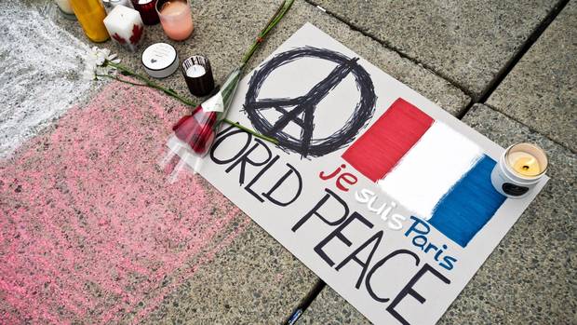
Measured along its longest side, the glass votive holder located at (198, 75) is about 0.07 metres.
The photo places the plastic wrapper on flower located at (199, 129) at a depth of 1.14 metres.
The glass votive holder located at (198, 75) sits 1.19 metres from the camera.
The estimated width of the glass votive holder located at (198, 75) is 0.05 metres.
